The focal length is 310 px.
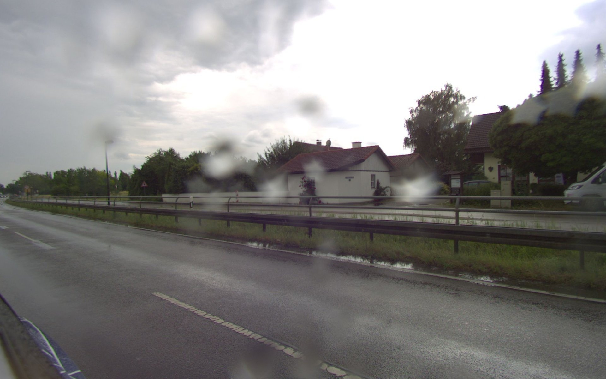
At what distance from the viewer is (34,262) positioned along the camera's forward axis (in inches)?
271

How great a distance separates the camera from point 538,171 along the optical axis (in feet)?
68.3

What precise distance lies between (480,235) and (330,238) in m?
3.78

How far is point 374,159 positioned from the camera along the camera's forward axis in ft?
89.6

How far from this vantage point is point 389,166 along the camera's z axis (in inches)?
1158

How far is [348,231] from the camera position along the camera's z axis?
7.93 m

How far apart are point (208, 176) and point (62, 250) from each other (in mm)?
23519

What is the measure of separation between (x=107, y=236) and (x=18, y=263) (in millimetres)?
4708

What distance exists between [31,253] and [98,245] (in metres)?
1.55

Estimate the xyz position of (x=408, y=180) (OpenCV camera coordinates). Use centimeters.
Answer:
(1278, -93, 3637)

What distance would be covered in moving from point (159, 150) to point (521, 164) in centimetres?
4734

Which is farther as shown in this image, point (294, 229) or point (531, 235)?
point (294, 229)

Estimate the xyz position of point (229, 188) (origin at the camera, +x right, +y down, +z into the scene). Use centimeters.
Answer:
(-667, 1, 3076)

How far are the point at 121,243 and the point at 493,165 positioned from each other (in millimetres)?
29165

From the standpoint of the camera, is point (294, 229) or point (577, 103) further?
point (577, 103)

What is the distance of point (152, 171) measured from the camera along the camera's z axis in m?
44.4

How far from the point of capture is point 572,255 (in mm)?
6071

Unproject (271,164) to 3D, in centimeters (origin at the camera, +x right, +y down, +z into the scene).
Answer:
(-297, -259, 3470)

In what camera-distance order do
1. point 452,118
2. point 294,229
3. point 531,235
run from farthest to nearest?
point 452,118
point 294,229
point 531,235

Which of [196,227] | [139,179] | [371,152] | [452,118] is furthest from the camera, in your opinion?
[452,118]

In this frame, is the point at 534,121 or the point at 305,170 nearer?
the point at 534,121

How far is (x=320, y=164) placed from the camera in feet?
89.2

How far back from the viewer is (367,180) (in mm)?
26441
